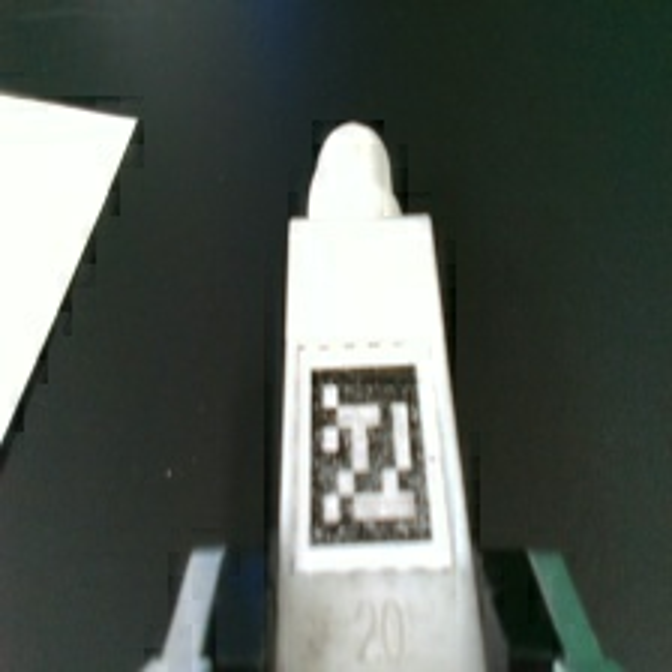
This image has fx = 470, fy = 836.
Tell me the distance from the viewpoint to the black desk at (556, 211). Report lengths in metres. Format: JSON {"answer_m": 0.145}
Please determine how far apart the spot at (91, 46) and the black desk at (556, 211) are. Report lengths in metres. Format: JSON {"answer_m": 0.168}
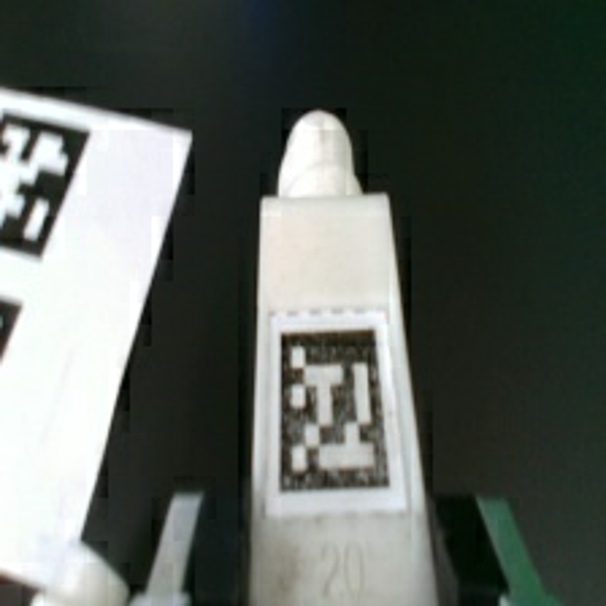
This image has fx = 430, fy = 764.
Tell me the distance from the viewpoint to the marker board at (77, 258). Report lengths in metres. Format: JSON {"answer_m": 0.185}
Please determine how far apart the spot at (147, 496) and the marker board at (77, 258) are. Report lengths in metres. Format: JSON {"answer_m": 0.073}
